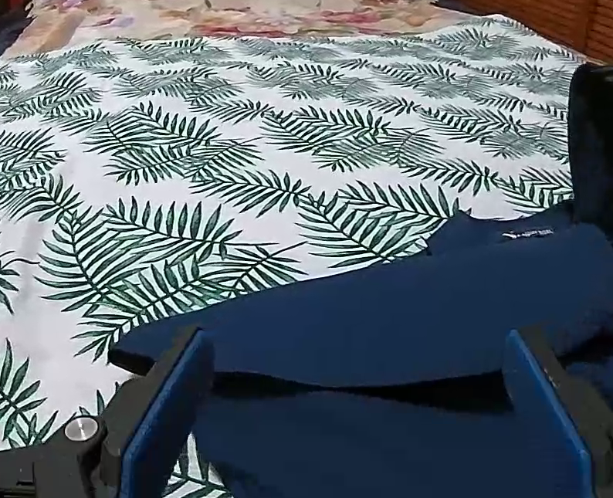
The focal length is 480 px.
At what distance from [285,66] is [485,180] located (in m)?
0.394

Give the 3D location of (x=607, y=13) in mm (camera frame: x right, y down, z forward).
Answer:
(724, -573, 897)

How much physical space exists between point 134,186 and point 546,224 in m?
0.344

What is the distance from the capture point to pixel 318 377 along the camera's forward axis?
21.5cm

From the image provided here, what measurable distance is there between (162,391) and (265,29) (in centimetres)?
101.4

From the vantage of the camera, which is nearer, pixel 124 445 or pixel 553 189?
pixel 124 445

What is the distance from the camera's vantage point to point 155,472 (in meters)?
0.083

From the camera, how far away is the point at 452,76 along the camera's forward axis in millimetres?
714

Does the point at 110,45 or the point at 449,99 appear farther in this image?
the point at 110,45

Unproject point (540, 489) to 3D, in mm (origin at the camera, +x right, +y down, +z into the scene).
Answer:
(93, 102, 163)

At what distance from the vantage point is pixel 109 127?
1.533 ft

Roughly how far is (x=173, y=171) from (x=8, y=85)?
0.453m

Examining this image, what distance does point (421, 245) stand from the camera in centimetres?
35.0

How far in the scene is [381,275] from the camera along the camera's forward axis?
243mm

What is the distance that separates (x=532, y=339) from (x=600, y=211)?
24.0cm

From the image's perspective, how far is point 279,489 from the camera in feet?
0.573

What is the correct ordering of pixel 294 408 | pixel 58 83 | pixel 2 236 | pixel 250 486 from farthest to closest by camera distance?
pixel 58 83
pixel 2 236
pixel 294 408
pixel 250 486

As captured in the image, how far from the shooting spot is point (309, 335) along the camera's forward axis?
0.743 feet

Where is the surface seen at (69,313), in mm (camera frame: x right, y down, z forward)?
(-145, 40, 265)

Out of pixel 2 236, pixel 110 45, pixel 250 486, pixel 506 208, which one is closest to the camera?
pixel 250 486

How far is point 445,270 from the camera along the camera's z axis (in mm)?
236

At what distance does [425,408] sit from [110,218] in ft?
0.873

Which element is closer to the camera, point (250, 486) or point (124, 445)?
point (124, 445)
